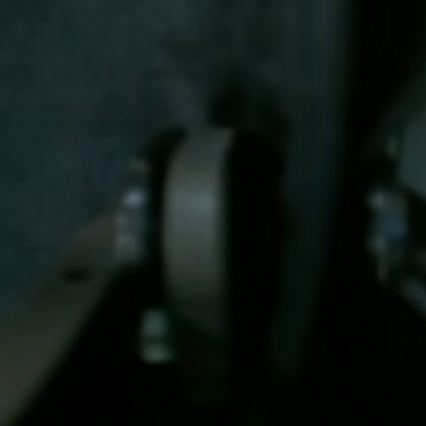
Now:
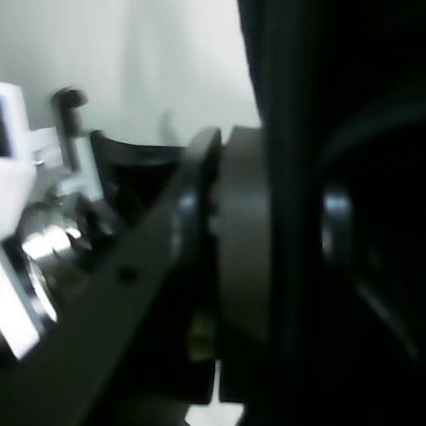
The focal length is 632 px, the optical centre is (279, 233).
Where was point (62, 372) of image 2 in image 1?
on the gripper
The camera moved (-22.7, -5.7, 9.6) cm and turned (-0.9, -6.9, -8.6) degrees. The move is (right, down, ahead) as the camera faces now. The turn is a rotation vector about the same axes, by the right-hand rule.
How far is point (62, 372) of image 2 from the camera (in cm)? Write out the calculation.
In image 1: it moves with the camera, so can't triangulate
Depth ~ 6.9 cm
